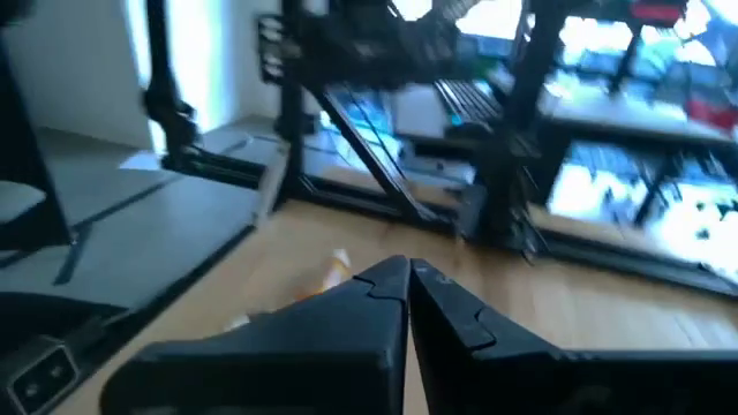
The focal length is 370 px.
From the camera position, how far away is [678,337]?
0.47m

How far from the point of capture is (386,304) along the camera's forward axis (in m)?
0.07

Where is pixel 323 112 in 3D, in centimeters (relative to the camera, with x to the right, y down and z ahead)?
(-9.0, -16.2, 64.2)

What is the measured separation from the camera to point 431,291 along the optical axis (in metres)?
0.08

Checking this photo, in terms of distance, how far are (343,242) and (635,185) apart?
3.02 meters

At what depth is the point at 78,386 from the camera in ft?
1.09

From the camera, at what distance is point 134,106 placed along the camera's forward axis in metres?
2.51

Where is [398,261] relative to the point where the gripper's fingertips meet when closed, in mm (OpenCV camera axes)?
(-4, -4, -5)

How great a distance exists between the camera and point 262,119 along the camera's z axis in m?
3.75

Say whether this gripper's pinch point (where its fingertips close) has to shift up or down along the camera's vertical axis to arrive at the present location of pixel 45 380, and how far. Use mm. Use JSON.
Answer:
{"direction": "down", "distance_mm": 123}

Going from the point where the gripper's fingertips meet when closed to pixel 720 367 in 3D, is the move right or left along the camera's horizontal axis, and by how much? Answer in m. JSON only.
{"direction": "right", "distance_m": 0.022}

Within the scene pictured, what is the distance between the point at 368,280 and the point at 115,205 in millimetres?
2312

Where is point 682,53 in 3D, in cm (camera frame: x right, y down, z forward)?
(218.0, -109.3, 264.4)

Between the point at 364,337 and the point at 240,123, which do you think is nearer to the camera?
the point at 364,337

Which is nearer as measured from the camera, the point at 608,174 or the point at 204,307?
the point at 204,307

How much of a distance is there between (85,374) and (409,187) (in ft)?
1.84

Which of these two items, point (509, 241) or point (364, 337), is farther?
point (509, 241)

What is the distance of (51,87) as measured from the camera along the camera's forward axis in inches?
100.26

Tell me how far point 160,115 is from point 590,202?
2.94 m

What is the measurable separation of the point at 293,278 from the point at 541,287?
13.62 inches

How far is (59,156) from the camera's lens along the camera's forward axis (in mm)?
2389

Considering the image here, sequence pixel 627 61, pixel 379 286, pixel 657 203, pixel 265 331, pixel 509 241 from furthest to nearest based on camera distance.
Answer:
pixel 657 203 → pixel 627 61 → pixel 509 241 → pixel 379 286 → pixel 265 331

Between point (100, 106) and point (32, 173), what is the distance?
1183 mm

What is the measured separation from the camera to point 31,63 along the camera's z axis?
97.92 inches

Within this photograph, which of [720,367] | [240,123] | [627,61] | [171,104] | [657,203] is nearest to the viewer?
[720,367]

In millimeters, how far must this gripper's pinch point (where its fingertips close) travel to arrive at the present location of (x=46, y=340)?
359

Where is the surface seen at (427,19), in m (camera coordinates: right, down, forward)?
(0.047, -0.172, 0.342)
